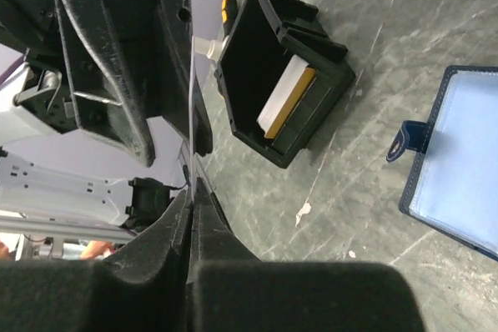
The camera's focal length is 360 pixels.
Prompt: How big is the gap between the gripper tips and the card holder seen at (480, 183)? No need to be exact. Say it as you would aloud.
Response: seventeen centimetres

